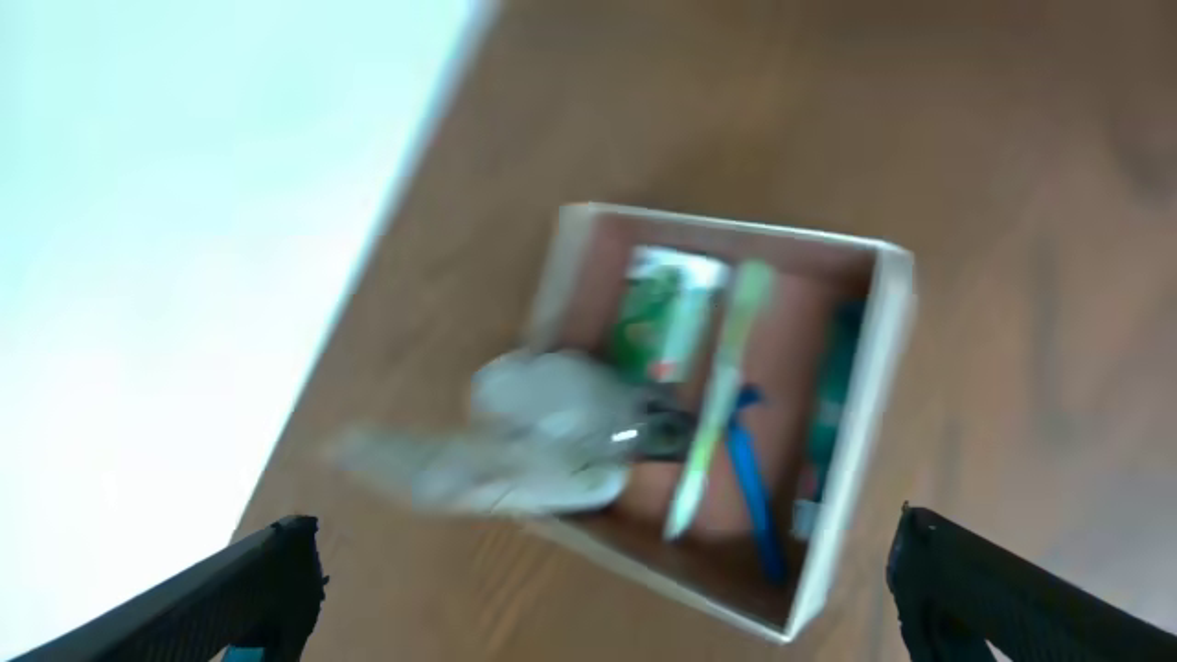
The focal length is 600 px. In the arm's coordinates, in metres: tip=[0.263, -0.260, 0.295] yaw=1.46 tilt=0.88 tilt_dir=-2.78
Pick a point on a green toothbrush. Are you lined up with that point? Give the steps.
Green toothbrush: at (749, 295)
Going straight down, the gripper lands at: (837, 523)
Gap right in the picture ~ -0.038 m
Gap up in the picture ~ 0.145 m
Picture right, in the arm's axes = (cos(yaw), sin(yaw)) = (cos(1.46), sin(1.46)) = (0.111, 0.994)
Picture up, in the arm's axes = (-sin(yaw), cos(yaw)) = (-0.994, 0.111)
Move = gap right * picture right + gap up * picture up = -0.038 * (0.111, 0.994) + 0.145 * (-0.994, 0.111) = (-0.148, -0.022) m
New position = tip + move = (0.263, -0.260) + (-0.148, -0.022) = (0.115, -0.282) m
Length of the move = sqrt((-0.148)**2 + (-0.022)**2) = 0.150 m
Lined up (within 0.02 m)? 0.150 >= 0.02, so no
